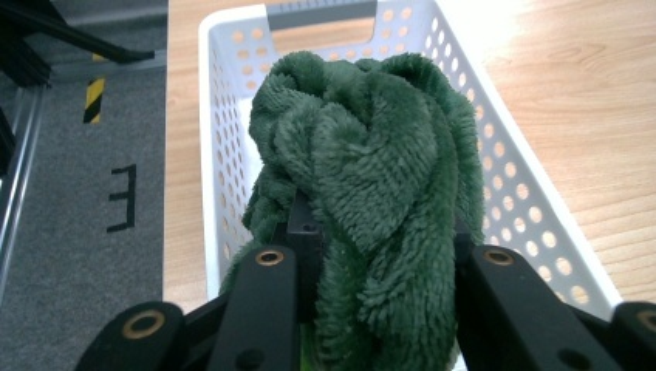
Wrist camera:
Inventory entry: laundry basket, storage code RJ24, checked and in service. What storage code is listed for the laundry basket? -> The listed storage code is RJ24.
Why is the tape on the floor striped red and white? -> The striped tape on the floor is actually yellow and black.
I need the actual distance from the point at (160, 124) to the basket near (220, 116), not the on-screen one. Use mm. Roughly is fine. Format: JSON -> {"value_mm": 933}
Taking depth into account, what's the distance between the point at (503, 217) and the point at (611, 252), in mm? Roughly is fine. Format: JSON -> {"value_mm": 98}
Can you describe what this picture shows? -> A black gripper holds a fluffy green cloth over a white perforated basket on a light wooden surface, with a grey floor to the left.
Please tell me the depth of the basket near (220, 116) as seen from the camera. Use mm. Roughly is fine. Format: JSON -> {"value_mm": 213}
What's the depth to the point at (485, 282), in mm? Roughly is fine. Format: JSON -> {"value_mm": 61}
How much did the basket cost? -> Can't tell from the photo.
